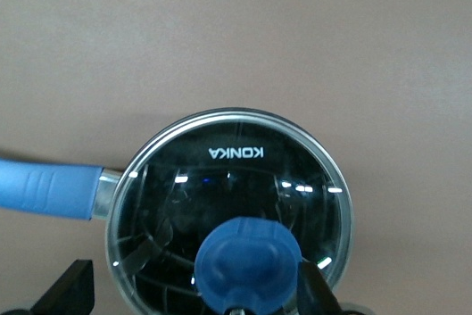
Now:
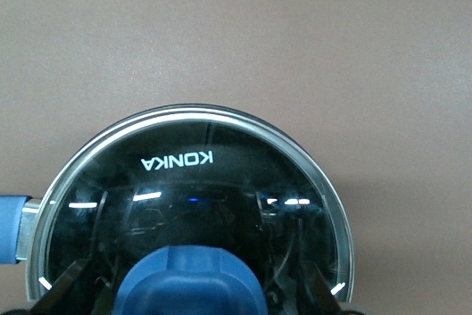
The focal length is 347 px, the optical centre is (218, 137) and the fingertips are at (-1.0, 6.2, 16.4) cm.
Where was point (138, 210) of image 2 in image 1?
[202, 186]
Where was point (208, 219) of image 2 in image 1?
[254, 198]
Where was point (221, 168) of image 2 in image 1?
[269, 161]
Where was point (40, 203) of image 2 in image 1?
[119, 175]
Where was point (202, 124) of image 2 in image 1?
[257, 126]
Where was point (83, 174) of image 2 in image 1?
[158, 154]
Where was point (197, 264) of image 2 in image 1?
[258, 232]
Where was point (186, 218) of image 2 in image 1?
[239, 195]
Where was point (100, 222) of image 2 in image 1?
[169, 193]
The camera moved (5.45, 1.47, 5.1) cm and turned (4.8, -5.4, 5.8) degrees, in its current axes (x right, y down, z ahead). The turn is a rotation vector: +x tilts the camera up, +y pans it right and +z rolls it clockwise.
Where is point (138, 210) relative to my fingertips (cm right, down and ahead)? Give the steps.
Match in image 1: (202, 186)
Lens distortion: small
Corrected for the turn = (202, 186) rotated by (-4.8, 5.4, -5.8) degrees = (241, 216)
Shift in x = 241 − 138 = 103 px
Pixels from centre = 241 − 218 = 23 px
Depth = (focal length × move right − pixels from centre × move ahead) / shift = (347 × 5.45 − 23 × 5.1) / 103 = (1891.15 − 117.3) / 103 = 1773.85 / 103 = 17.2 cm
Right of the camera = (x − centre x) × depth / focal length = (138 − 218) × 17.2 / 347 = -4.0 cm
Down from the camera = (y − centre y) × depth / focal length = (210 − 137) × 17.2 / 347 = 3.6 cm
From the fingertips = (right, down, depth) − fingertips = (-4.0, 3.6, 17.2) − (-1.0, 6.2, 16.4) = (-3.0, -2.6, 0.8) cm
If I closed now, would that point be between the fingertips? no
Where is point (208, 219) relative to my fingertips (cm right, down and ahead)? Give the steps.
Match in image 1: (254, 198)
Lens distortion: small
Corrected for the turn = (254, 198) rotated by (-4.8, 5.4, -5.8) degrees = (296, 224)
Shift in x = 296 − 208 = 88 px
Pixels from centre = 296 − 218 = 78 px
Depth = (focal length × move right − pixels from centre × move ahead) / shift = (347 × 5.45 − 78 × 5.1) / 88 = (1891.15 − 397.8) / 88 = 1493.35 / 88 = 17.0 cm
Right of the camera = (x − centre x) × depth / focal length = (208 − 218) × 17.0 / 347 = -0.5 cm
Down from the camera = (y − centre y) × depth / focal length = (219 − 137) × 17.0 / 347 = 4.0 cm
From the fingertips = (right, down, depth) − fingertips = (-0.5, 4.0, 17.0) − (-1.0, 6.2, 16.4) = (0.5, -2.2, 0.6) cm
If I closed now, would that point be between the fingertips? no
